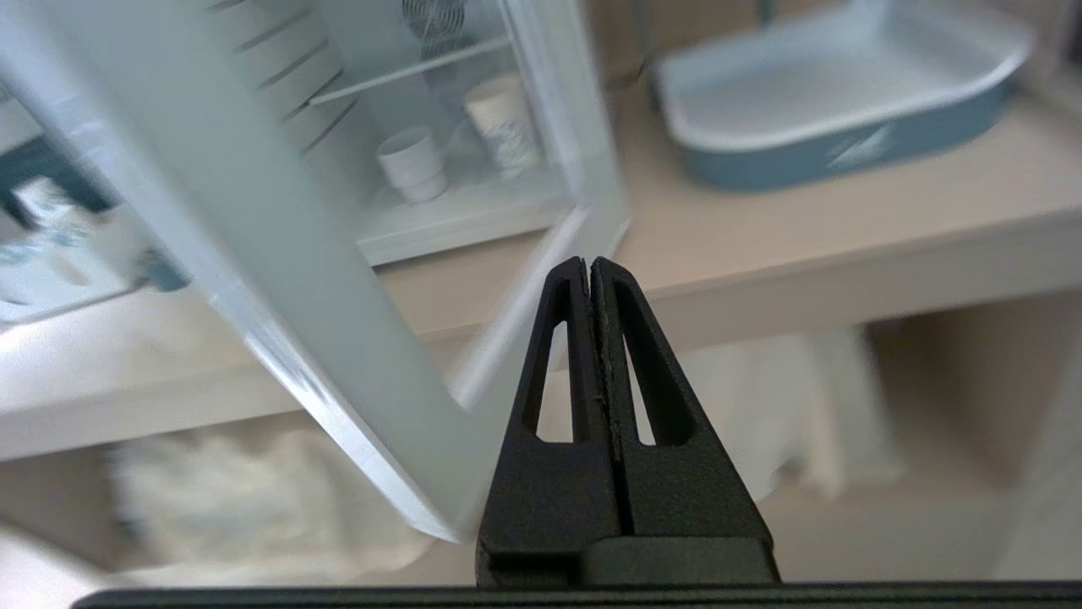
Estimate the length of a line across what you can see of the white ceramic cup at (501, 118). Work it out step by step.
True size ≈ 11.3 cm
Endpoints: (489, 80), (519, 172)
Size in pixels = sqrt((519 - 489)^2 + (172 - 80)^2) = 97 px
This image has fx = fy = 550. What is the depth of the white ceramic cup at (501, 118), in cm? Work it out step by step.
Distance from the camera = focal length * true size / size in pixels = 550 * 11.3 / 97 = 64.1 cm
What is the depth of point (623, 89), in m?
0.898
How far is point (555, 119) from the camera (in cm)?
52.1
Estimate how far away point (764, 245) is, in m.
0.531
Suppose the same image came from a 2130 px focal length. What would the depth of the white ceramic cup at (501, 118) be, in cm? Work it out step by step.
Distance from the camera = focal length * true size / size in pixels = 2130 * 11.3 / 97 = 248.1 cm
